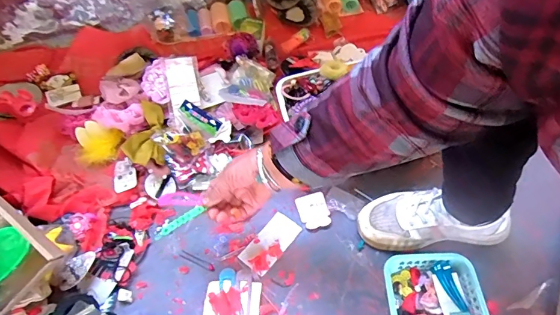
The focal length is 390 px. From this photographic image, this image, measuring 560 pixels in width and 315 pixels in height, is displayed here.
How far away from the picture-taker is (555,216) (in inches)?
25.03

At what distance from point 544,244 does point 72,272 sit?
0.728 metres

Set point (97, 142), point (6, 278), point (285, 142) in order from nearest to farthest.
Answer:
point (285, 142), point (6, 278), point (97, 142)

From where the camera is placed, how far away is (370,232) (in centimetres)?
60.0

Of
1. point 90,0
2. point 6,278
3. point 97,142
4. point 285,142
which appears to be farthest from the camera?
point 90,0

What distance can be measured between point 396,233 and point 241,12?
673 mm

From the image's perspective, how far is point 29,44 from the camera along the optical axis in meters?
0.938

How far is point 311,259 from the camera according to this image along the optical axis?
0.614 metres

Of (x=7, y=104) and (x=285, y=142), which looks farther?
(x=7, y=104)

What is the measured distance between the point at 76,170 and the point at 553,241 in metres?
0.819

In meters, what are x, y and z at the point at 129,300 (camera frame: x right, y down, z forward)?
(-0.217, 0.207, 0.575)

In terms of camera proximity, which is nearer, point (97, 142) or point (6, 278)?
point (6, 278)

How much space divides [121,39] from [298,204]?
59.9 centimetres

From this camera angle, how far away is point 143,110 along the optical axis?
2.370 feet

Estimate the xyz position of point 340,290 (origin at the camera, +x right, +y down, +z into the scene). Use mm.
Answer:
(91, 200, 584)

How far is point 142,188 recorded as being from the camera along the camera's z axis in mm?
667

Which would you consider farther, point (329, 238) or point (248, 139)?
point (248, 139)

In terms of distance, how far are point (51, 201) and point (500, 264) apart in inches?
28.26

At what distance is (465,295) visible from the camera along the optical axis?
0.545 meters

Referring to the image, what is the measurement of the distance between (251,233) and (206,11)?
1.959 ft

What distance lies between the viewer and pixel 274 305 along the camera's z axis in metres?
0.570

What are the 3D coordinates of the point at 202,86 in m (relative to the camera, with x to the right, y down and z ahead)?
(-0.149, -0.137, 0.768)

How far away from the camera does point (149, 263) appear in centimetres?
61.6
